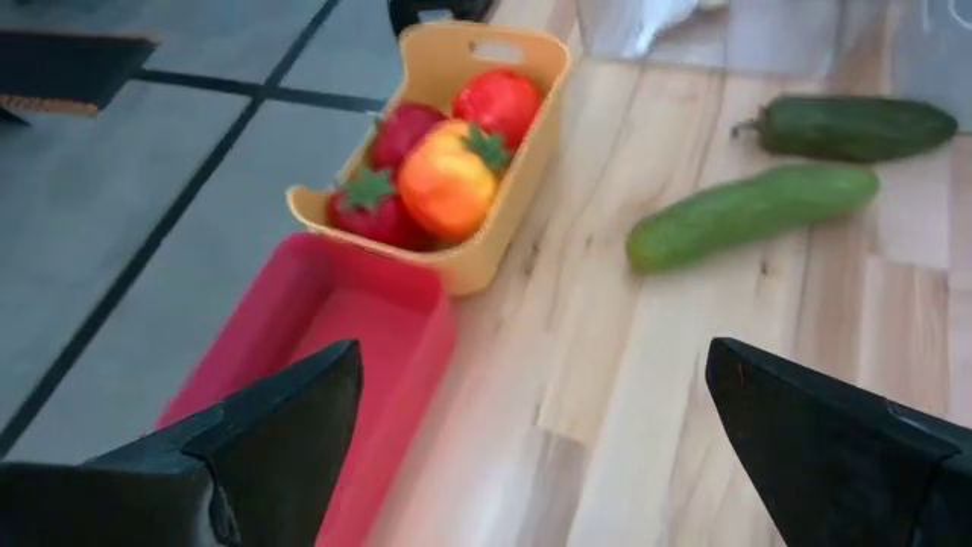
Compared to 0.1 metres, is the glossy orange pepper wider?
No
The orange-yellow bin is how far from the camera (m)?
0.407 metres
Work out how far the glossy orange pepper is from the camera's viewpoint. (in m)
0.299 metres
